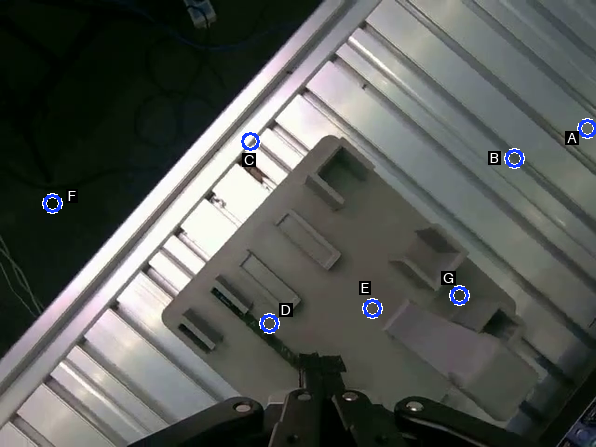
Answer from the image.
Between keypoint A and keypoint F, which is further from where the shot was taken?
Keypoint F
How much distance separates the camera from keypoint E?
301 millimetres
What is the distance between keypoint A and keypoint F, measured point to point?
1278 millimetres
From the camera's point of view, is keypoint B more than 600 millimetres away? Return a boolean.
False
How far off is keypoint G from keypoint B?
129 millimetres
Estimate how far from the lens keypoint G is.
304 millimetres
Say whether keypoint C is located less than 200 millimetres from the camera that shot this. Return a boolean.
False
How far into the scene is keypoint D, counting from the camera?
297 millimetres
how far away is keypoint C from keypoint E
173 millimetres
